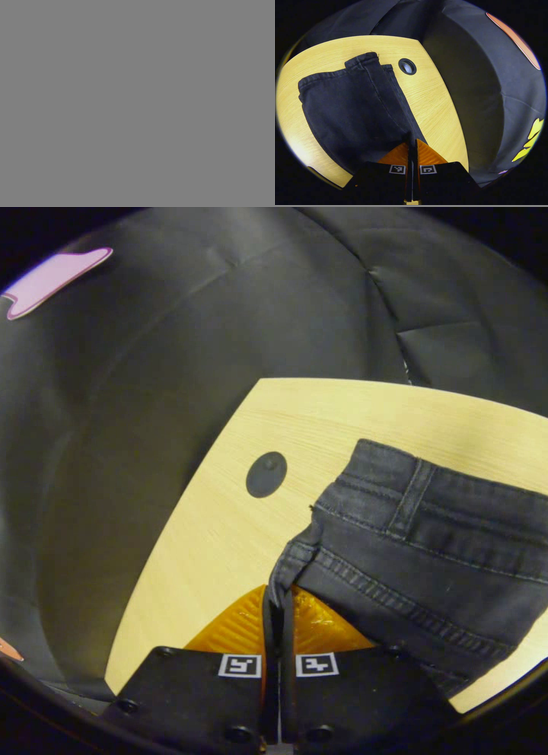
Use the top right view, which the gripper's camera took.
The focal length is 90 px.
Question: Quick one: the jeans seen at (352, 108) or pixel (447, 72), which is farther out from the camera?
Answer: pixel (447, 72)

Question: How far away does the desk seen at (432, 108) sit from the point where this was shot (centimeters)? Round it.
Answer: 24

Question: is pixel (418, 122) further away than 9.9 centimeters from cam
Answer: yes

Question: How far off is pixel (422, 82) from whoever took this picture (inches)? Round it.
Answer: 9

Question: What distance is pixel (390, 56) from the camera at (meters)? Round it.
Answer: 0.19

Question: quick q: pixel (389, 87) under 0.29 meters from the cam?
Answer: yes

